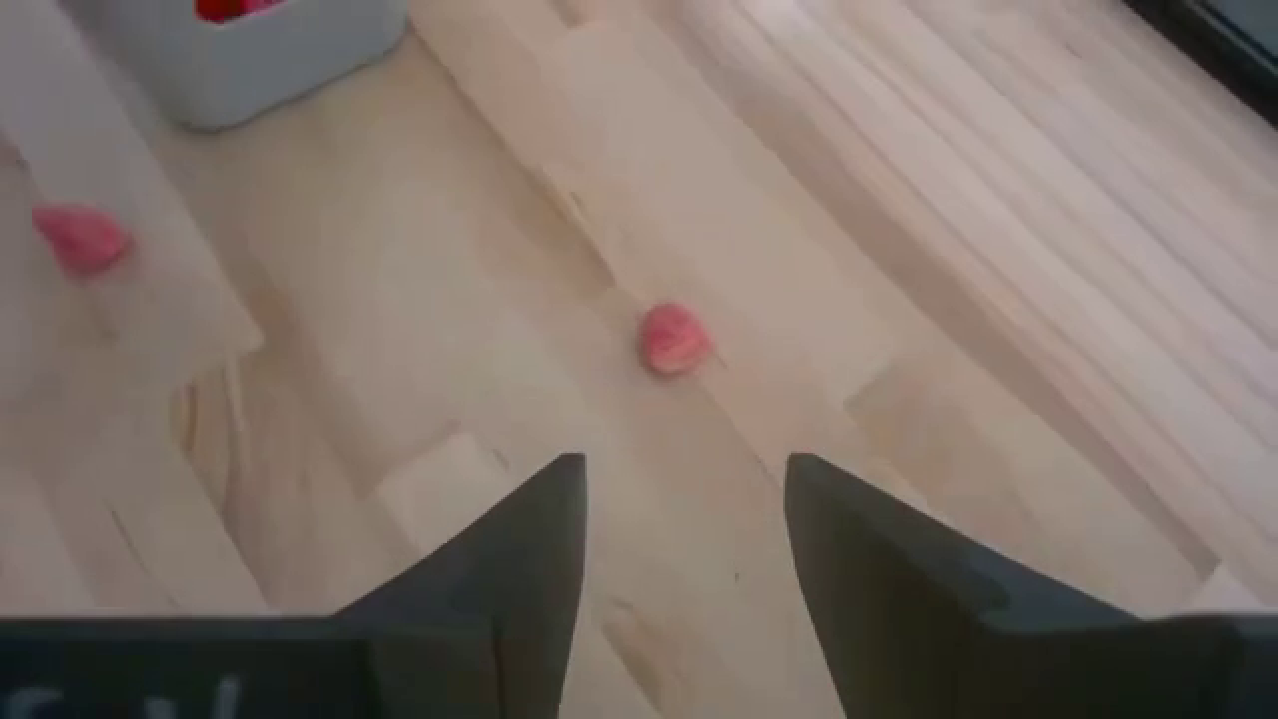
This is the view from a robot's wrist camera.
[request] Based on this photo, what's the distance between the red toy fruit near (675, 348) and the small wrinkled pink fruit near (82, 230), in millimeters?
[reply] Estimated: 250 millimeters.
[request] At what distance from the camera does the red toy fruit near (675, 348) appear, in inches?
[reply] The depth is 10.6 inches.
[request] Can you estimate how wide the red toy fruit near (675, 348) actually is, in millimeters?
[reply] About 28 millimeters across.
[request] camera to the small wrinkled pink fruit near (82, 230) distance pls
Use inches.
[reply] Maybe 10.4 inches.
